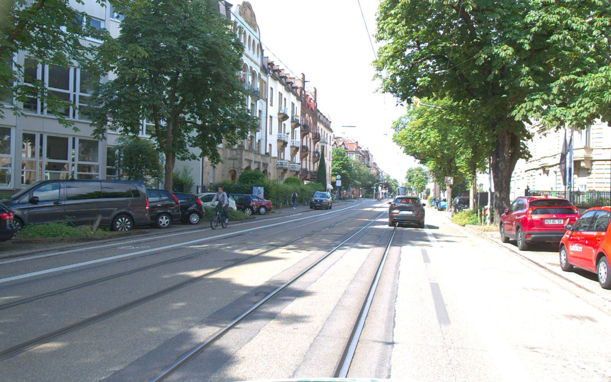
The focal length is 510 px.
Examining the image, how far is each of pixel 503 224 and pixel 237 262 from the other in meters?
11.8

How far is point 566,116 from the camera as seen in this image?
18.4 m

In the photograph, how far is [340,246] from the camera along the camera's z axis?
596 inches

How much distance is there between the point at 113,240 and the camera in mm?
15904

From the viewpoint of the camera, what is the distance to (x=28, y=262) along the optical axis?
10.8 m

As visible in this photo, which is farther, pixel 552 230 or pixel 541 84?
pixel 541 84

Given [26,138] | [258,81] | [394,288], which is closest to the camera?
[394,288]

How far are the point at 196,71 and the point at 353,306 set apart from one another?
18446mm

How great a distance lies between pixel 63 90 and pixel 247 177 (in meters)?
16.9

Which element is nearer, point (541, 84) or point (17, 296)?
point (17, 296)

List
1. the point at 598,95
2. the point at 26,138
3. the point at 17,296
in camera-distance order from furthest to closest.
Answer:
the point at 26,138, the point at 598,95, the point at 17,296

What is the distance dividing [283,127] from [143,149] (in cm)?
4366

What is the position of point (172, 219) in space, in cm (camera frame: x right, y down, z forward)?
(-588, 128, 2182)

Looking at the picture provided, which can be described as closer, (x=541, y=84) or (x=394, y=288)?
(x=394, y=288)

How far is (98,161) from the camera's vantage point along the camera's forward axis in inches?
1187

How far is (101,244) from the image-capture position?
14.9 metres

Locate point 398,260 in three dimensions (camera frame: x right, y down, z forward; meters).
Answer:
(2.07, 1.62, 12.09)

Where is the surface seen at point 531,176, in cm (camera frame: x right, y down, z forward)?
(2552, -124, 5920)

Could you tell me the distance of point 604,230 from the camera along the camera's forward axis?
9759mm

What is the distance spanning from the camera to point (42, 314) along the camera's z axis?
245 inches

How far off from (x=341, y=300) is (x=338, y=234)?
12022 mm

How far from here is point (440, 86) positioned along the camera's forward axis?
1178 inches

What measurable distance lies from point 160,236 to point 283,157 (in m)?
57.3
